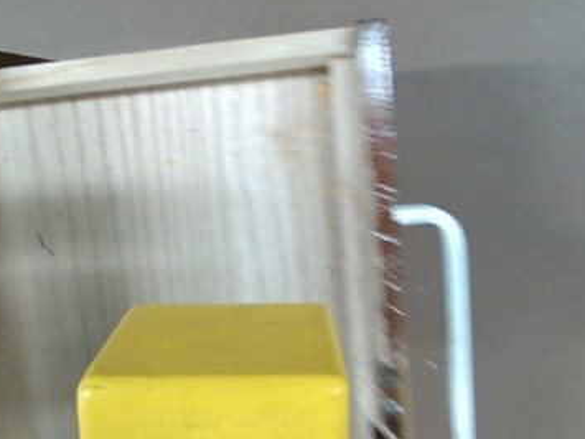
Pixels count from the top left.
line length the point at [496, 113] to the block located at [213, 424] ... 34 centimetres
camera depth of the block located at [213, 424] ... 11 centimetres
line length the tray located at [152, 193] to the point at [203, 139] ... 3 centimetres
